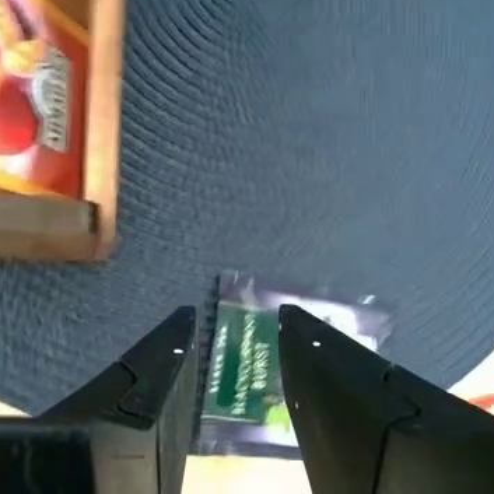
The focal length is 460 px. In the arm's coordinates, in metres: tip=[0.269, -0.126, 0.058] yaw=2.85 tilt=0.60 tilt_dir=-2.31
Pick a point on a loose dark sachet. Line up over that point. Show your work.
Loose dark sachet: at (255, 360)
Spot straight below the gripper: (164, 327)
Offset right in the image ~ 0.035 m
Offset up in the image ~ -0.012 m
Image right, in the arm's axes = (cos(yaw), sin(yaw)) = (cos(2.85), sin(2.85)) = (-0.958, 0.287)
Image up, in the arm's axes = (-sin(yaw), cos(yaw)) = (-0.287, -0.958)
Move = offset right * image right + offset up * image up = 0.035 * (-0.958, 0.287) + (-0.012) * (-0.287, -0.958) = (-0.030, 0.022) m
New position = tip + move = (0.269, -0.126) + (-0.030, 0.022) = (0.239, -0.104) m
Length of the move = sqrt((-0.030)**2 + 0.022**2) = 0.037 m
Lined up before the move (within 0.02 m)? 0.037 >= 0.02, so no
